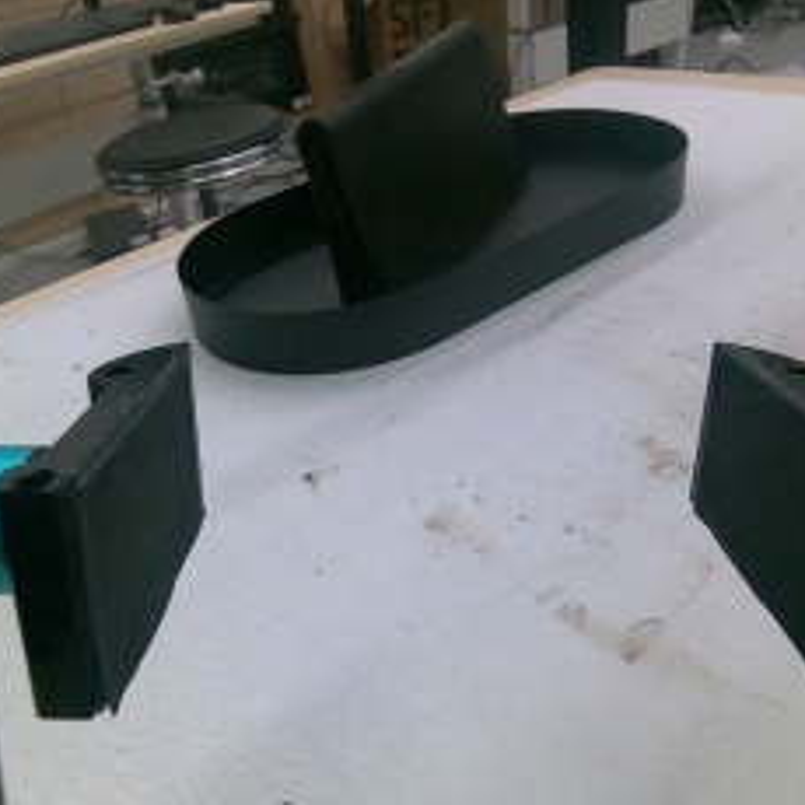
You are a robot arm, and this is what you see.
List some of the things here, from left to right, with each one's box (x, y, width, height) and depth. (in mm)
1. round black stool: [94, 105, 196, 112]; 1121 mm
2. black oval tray: [178, 108, 512, 266]; 403 mm
3. black wallet: [298, 21, 230, 280]; 350 mm

